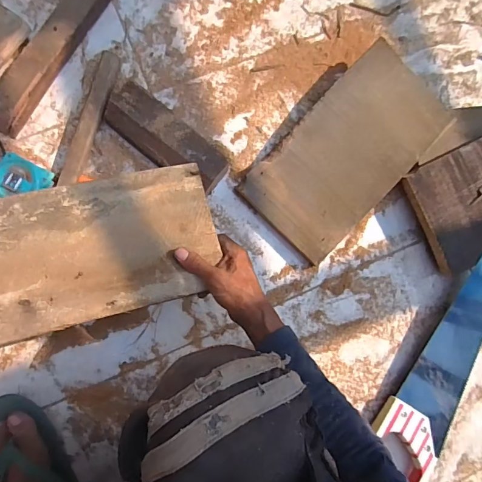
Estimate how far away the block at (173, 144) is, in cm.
60.6
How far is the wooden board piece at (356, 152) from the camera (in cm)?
62.6
